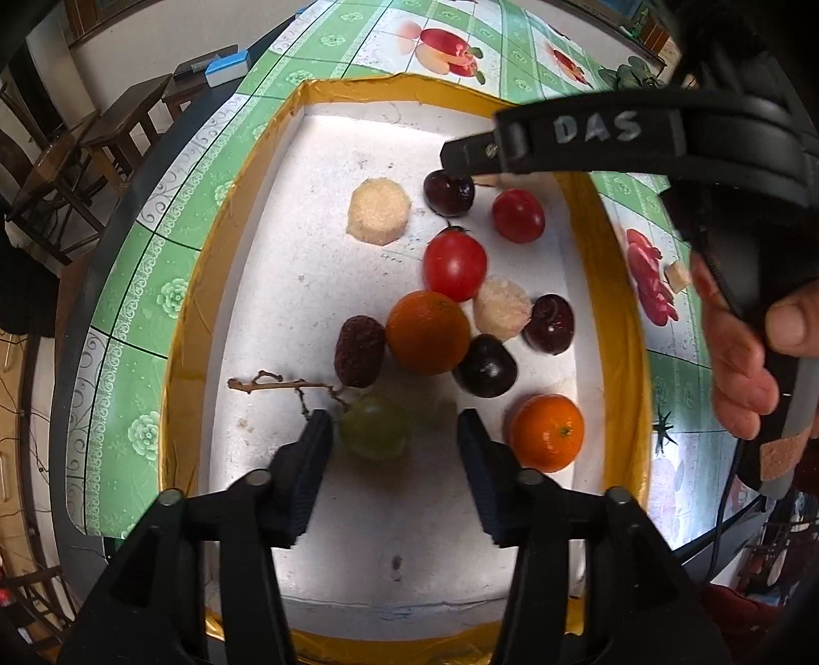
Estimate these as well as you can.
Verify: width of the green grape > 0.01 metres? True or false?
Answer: True.
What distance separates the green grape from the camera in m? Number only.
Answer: 0.113
